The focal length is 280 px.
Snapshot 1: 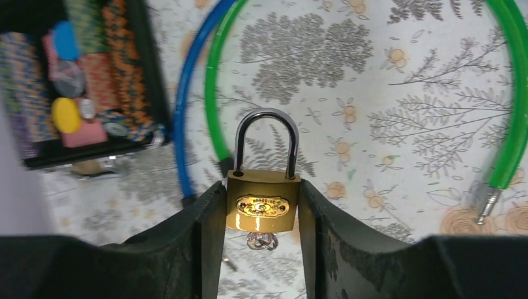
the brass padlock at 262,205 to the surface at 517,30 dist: 8.9 in.
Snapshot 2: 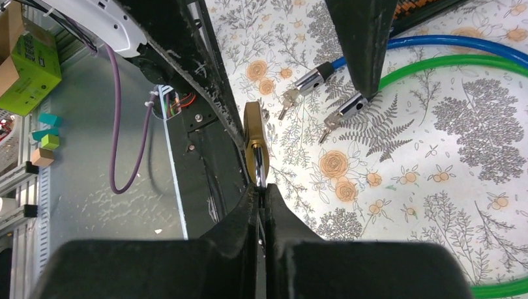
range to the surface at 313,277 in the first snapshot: 3.6 in.
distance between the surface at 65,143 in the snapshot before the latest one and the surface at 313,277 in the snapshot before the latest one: 17.6 in.
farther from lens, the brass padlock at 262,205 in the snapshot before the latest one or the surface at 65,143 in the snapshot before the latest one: The surface at 65,143 in the snapshot before the latest one.
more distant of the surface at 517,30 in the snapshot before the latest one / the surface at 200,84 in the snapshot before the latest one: The surface at 200,84 in the snapshot before the latest one.
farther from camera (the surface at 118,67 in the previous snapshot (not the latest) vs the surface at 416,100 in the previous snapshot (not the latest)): The surface at 118,67 in the previous snapshot (not the latest).
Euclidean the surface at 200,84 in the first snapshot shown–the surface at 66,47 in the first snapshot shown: 7.8 in.
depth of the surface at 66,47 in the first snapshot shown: 14.5 in.
